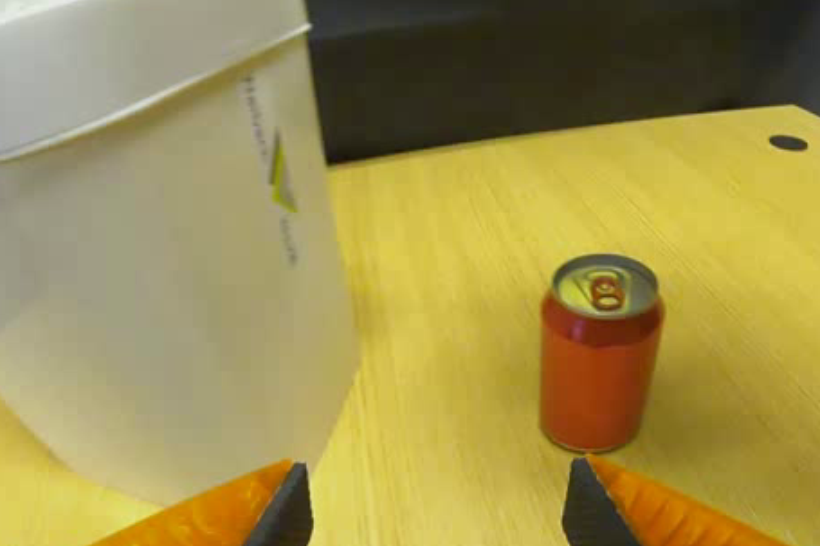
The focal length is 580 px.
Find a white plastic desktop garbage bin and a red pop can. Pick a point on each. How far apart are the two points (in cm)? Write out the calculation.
White plastic desktop garbage bin: at (80, 143), depth ≈ 14.0 cm
Red pop can: at (601, 305), depth ≈ 24.5 cm
Gap across the image ≈ 18.5 cm
Depth gap = 24.5 - 14.0 = 10.5 cm
Straight-line distance = √(gap across the image² + depth gap²) = √(18.5² + 10.5²) = 21.3 cm
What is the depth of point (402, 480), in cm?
28.6
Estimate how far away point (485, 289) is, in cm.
43.5
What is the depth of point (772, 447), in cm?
26.9
